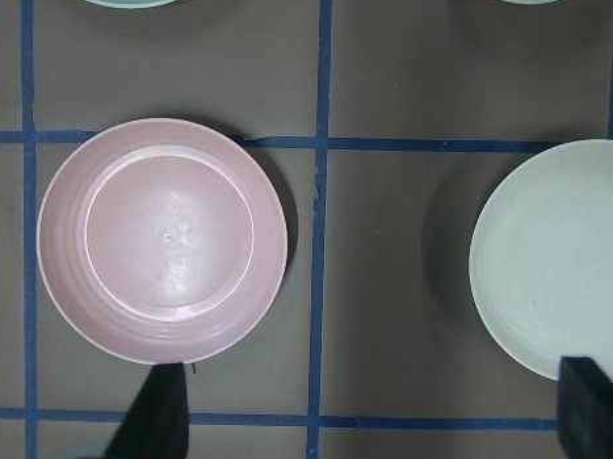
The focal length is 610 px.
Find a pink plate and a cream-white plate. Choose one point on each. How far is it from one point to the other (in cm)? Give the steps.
Pink plate: at (162, 222), depth ~ 51.3 cm
Cream-white plate: at (593, 252), depth ~ 50.8 cm
Gap across the image ~ 36.2 cm
Depth gap = 51.3 - 50.8 = 0.5 cm
Straight-line distance = sqrt(gap across the image**2 + depth gap**2) = sqrt(36.2**2 + 0.5**2) = 36.2 cm
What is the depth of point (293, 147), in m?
0.510
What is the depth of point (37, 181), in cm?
51.2
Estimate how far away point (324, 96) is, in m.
0.506
